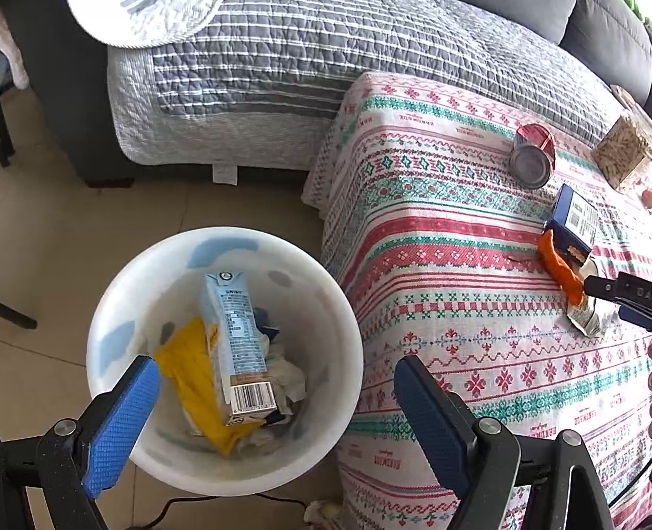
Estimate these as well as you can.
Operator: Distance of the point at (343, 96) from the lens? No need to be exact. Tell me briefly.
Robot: Looks like 41 centimeters.
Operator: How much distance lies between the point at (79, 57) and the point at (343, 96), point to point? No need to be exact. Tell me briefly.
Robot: About 40 centimeters.
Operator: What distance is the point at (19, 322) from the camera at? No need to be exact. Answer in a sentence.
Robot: I'd estimate 38 centimeters.
